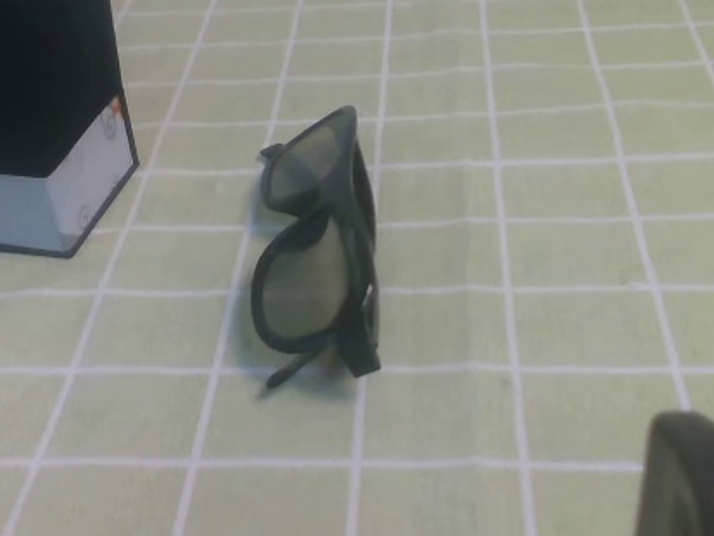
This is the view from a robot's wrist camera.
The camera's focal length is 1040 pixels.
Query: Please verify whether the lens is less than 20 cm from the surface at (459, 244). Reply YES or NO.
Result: NO
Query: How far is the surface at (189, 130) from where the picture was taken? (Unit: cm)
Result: 45.3 cm
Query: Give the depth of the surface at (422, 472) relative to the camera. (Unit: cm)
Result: 30.2 cm
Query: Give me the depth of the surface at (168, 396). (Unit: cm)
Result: 32.8 cm
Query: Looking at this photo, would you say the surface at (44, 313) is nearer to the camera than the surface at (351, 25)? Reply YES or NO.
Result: YES
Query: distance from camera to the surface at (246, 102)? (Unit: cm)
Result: 47.1 cm
